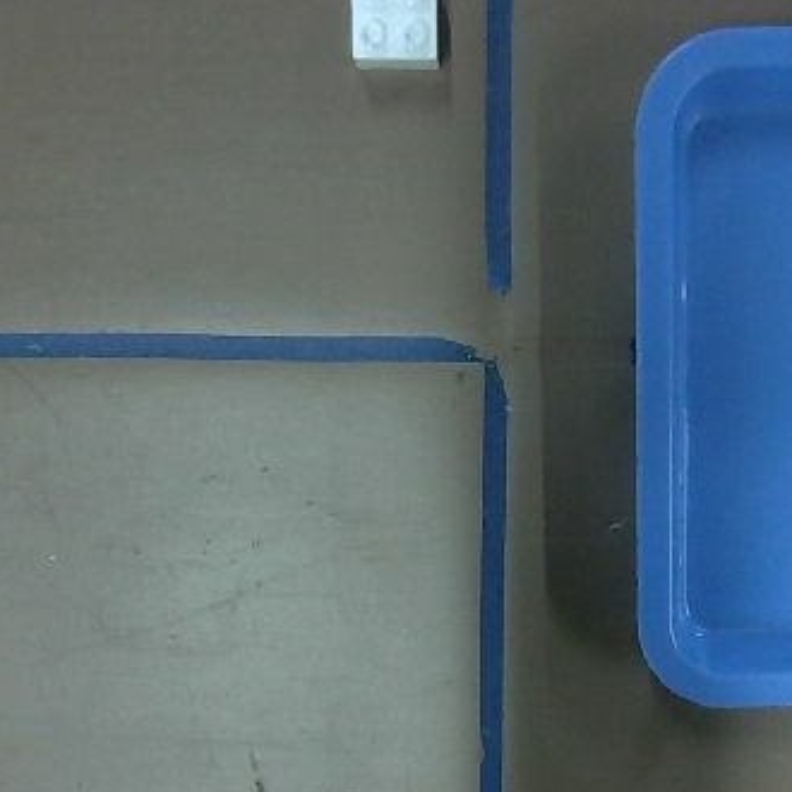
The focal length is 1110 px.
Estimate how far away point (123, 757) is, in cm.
48.8
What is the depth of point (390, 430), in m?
0.47
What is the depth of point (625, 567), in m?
0.48
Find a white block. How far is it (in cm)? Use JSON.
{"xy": [394, 3], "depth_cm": 42.5}
